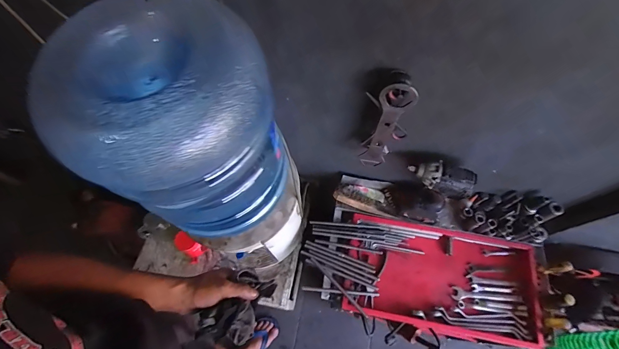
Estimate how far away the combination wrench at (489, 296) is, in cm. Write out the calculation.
Opposite edges: (452, 292), (522, 302)
Physical size parallel to the image plane ~ 18.6 cm
Size in the image = sqrt((522 - 452)**2 + (302 - 292)**2) = 71 px
Focal length ~ 300 px
Depth = focal length * physical size / size in the image = 300 * 18.6 / 71 = 78.6 cm
